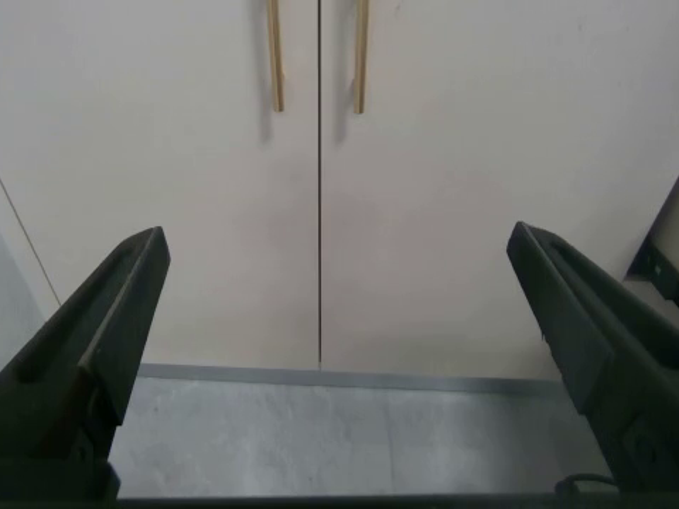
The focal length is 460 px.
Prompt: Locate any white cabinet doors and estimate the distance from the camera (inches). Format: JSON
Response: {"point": [450, 184], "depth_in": 21.9}

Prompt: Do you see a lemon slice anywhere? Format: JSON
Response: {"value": false}

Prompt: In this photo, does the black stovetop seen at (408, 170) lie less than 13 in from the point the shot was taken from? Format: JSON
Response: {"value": null}

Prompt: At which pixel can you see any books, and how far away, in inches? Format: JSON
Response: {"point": null, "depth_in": null}

